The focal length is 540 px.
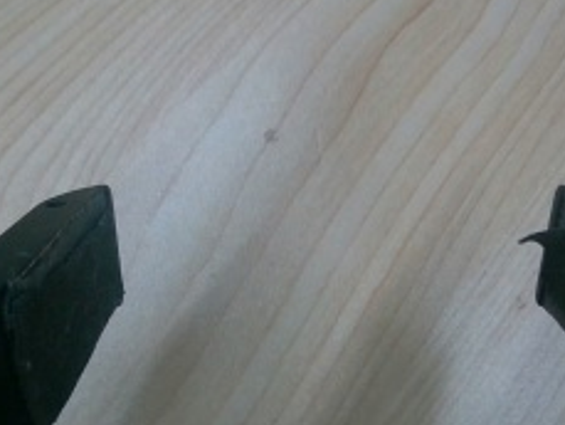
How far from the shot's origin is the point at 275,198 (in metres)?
0.14

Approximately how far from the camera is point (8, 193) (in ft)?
0.43

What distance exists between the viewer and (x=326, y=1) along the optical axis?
6.48 inches

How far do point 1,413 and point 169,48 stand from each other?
112 millimetres

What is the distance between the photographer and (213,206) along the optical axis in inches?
5.25

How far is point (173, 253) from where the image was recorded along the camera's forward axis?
128 millimetres

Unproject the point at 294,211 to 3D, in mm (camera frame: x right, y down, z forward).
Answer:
(3, 0, 134)

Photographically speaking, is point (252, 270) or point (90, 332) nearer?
point (90, 332)

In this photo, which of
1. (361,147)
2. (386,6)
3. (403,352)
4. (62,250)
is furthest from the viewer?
(386,6)

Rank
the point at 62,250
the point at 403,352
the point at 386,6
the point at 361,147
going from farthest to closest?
the point at 386,6 > the point at 361,147 > the point at 403,352 > the point at 62,250

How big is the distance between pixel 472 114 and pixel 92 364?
117 mm

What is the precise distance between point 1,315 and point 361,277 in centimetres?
8.1

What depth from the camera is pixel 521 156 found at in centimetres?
14.4

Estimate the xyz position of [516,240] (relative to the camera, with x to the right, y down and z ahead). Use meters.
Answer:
(0.059, 0.007, 0.133)

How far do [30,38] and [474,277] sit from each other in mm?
136

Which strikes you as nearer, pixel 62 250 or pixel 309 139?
pixel 62 250

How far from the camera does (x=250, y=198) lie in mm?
135

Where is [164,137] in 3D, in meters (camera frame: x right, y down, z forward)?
(-0.031, -0.020, 0.141)

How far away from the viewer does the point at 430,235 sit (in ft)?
0.43

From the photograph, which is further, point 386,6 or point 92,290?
point 386,6

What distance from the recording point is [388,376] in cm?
11.7

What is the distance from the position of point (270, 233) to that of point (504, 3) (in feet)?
0.36

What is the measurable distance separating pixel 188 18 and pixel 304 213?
71 mm
